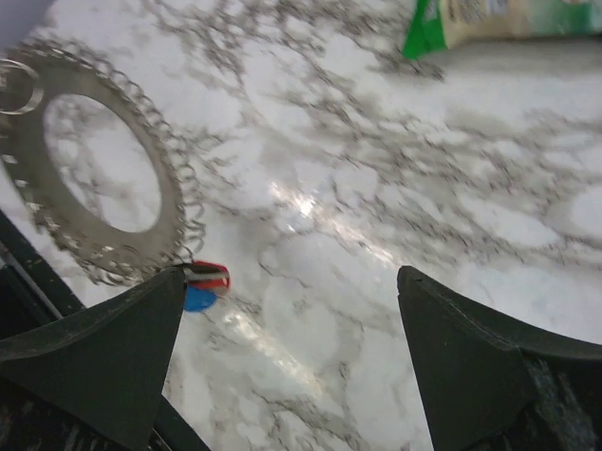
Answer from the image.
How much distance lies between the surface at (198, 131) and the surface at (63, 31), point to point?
0.300m
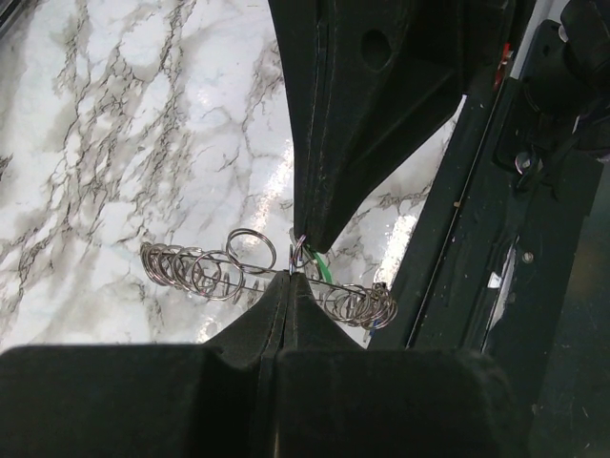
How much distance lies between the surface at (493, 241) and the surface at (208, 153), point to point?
0.295m
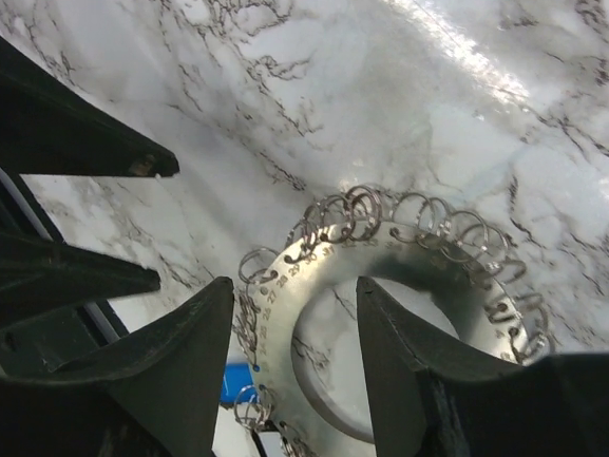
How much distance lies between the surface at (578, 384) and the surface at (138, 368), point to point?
0.066m
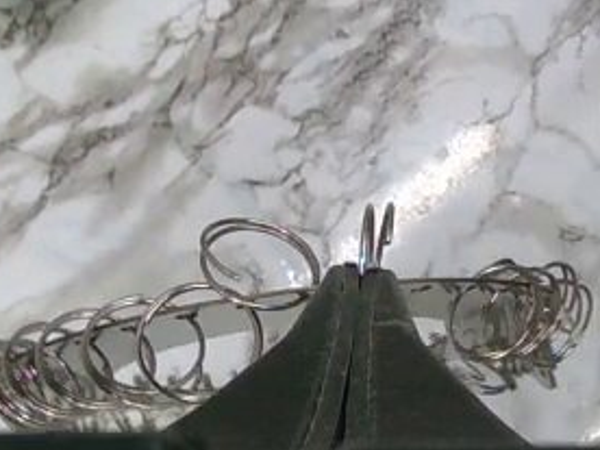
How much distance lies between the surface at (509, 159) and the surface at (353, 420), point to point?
0.345m
